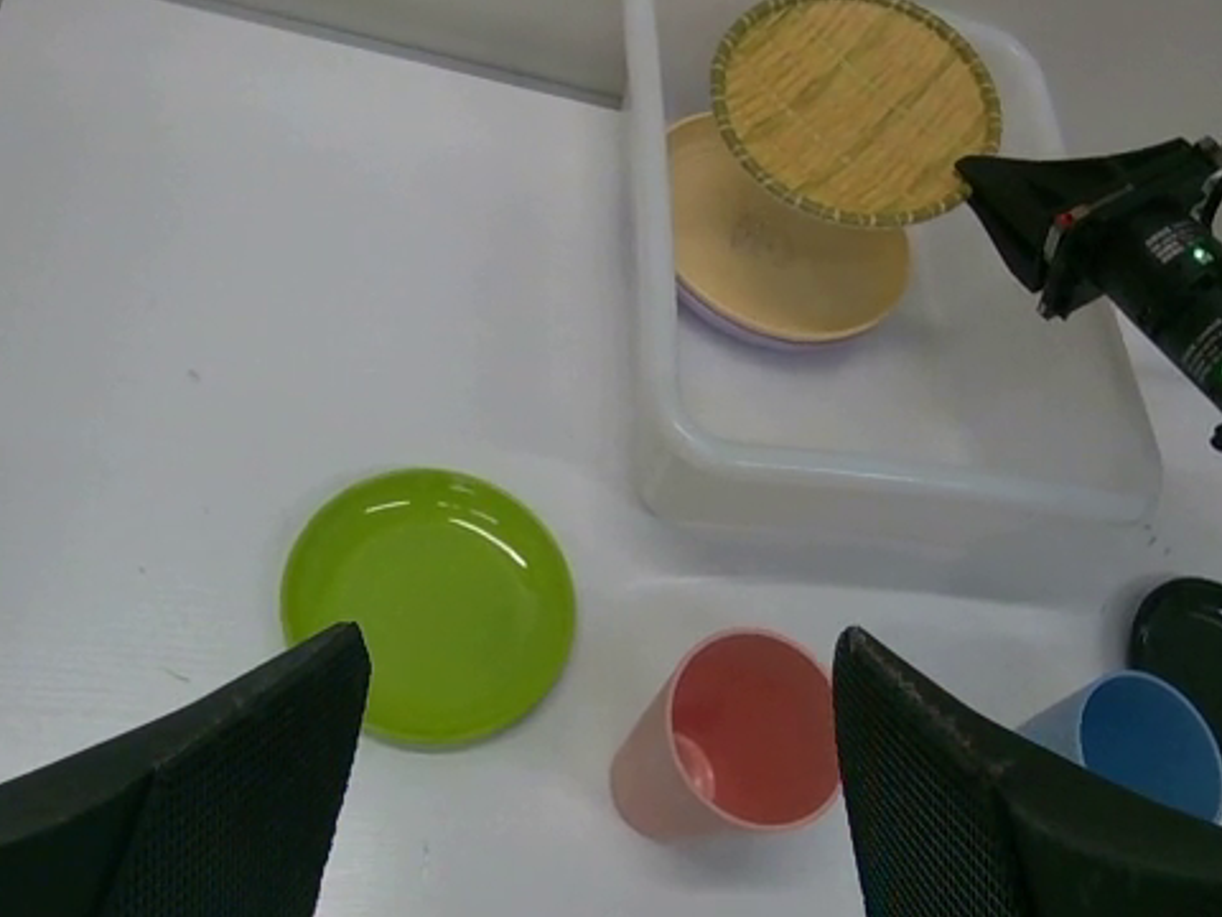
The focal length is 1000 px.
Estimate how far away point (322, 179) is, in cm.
62.9
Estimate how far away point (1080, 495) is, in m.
0.54
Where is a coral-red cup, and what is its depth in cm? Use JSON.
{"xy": [731, 750], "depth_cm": 51.6}
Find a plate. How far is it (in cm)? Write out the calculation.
Position in the image: (449, 576)
Edges: (340, 495), (526, 711)
Apparent size = √((526 - 340)² + (711 - 495)²) = 285 px
True size ≈ 15.1 cm
Distance from the camera = focal length × true size / apparent size = 1000 × 15.1 / 285 = 53.0 cm
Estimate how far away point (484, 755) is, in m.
0.51
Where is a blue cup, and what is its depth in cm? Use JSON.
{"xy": [1129, 724], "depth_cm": 51.9}
